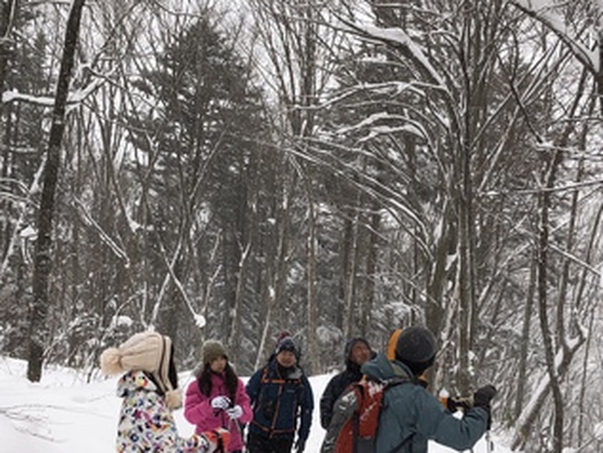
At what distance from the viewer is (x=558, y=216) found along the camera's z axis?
56.9 ft

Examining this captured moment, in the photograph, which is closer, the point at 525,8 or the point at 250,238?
the point at 525,8

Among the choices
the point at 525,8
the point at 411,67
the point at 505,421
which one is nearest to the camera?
the point at 525,8

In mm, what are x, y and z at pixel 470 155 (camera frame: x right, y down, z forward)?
(2435, -1010, 9510)

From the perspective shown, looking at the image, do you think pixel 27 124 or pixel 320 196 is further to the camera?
pixel 27 124

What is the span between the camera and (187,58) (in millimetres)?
21323

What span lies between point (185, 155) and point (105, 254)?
15.5 feet

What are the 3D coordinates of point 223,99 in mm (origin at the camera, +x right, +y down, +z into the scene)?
(-2547, -4086, 22113)

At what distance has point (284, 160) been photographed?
20357 millimetres

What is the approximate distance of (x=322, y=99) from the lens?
1532 centimetres

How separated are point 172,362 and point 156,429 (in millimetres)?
505

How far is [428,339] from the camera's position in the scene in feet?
12.3

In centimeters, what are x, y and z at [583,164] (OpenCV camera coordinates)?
(567, -123, 1322)

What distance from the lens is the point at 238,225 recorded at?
2736cm

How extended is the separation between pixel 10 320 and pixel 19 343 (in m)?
1.22

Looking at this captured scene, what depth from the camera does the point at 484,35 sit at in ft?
31.5

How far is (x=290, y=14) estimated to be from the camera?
54.2 ft

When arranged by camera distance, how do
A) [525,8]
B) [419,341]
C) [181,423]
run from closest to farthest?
[419,341]
[525,8]
[181,423]

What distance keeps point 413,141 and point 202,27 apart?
942 centimetres

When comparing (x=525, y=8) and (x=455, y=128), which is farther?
(x=455, y=128)

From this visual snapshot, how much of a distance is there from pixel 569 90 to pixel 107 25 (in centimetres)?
1204

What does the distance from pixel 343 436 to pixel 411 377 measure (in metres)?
0.53

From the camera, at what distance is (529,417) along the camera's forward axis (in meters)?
14.4
